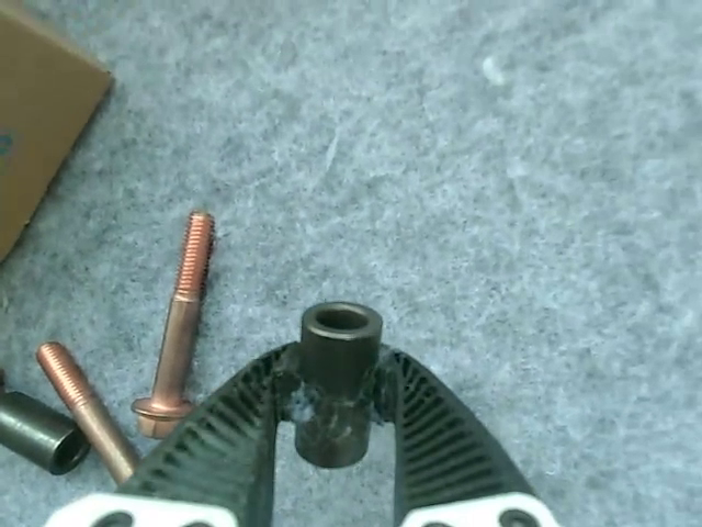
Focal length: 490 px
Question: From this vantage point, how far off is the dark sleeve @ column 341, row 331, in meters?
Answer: 0.106 m or so.

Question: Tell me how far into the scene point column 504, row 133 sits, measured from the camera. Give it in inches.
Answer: Looks like 5.9 in.

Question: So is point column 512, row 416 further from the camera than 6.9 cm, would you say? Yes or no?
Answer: yes

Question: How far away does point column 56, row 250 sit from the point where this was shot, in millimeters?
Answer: It's 194 mm away.

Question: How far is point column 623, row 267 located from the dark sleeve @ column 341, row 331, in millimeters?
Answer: I'd say 86 mm.

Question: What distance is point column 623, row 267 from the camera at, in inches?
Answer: Looks like 5.5 in.

